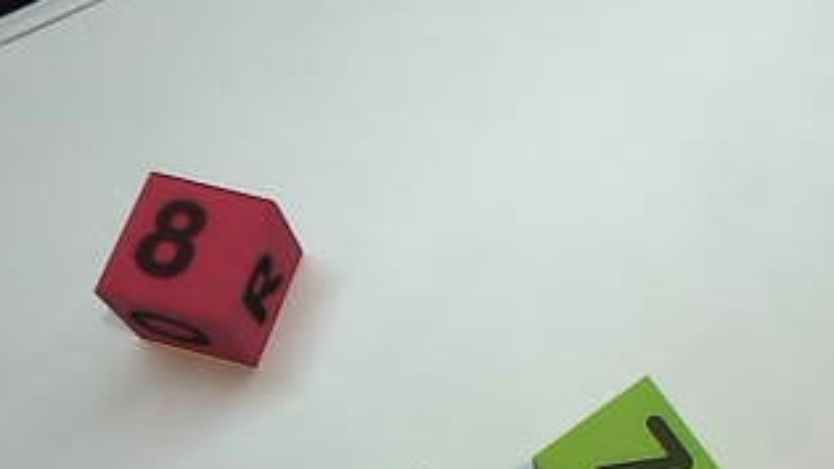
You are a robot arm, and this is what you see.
<question>the magenta block broader than 0.12m
(1) Yes
(2) No</question>
<answer>2</answer>
<question>Give me the depth of the magenta block.
(1) 0.254m
(2) 0.440m</question>
<answer>2</answer>
